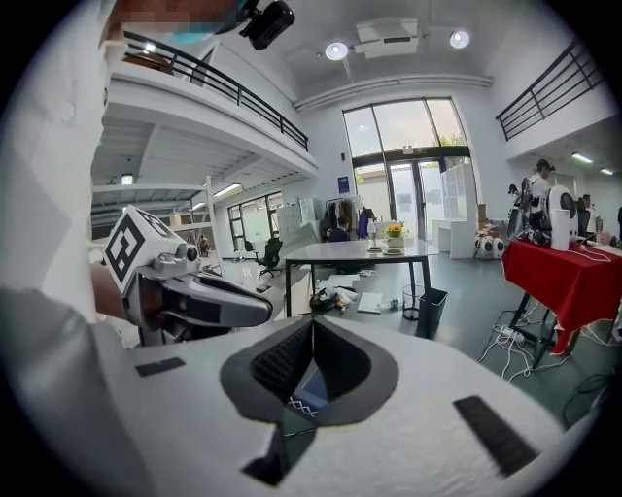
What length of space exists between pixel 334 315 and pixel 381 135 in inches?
181.12

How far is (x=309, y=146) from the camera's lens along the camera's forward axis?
157.25 inches

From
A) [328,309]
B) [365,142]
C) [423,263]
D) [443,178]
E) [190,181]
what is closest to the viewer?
[423,263]

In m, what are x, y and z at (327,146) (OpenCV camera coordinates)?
(0.373, -2.907, 3.801)

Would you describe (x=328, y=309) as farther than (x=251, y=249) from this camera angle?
No

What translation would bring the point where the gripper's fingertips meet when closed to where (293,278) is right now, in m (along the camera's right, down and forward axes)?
(-0.388, 0.592, 2.678)

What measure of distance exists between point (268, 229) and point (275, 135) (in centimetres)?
366.3

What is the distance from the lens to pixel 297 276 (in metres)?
2.839

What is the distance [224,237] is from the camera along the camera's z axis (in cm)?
637.6

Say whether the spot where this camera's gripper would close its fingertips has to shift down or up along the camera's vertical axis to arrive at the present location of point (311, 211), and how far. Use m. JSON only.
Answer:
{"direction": "up", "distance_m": 1.003}

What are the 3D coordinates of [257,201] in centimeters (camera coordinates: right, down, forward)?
(-227.1, -173.6, 545.6)

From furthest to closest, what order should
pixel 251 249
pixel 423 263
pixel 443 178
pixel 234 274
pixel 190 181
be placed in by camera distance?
pixel 251 249 > pixel 234 274 > pixel 190 181 > pixel 443 178 > pixel 423 263

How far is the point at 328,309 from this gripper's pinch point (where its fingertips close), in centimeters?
160.6

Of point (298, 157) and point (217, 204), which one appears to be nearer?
point (298, 157)

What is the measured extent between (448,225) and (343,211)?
2424 mm

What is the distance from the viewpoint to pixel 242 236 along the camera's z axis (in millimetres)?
6089

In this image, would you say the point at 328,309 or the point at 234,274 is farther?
the point at 234,274

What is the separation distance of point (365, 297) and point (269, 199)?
484.6cm

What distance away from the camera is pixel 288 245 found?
13.479 ft

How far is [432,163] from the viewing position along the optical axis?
2999 mm

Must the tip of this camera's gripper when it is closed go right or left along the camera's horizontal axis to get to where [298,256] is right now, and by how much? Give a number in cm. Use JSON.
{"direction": "left", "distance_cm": 12.0}

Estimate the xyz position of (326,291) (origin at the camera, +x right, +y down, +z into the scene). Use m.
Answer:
(0.141, 0.562, 1.706)

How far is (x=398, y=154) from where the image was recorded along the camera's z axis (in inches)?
129.91

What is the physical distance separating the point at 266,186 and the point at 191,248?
17.623 ft

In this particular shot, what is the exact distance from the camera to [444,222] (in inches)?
97.18

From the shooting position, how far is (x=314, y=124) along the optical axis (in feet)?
12.391

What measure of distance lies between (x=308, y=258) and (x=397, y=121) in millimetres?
4738
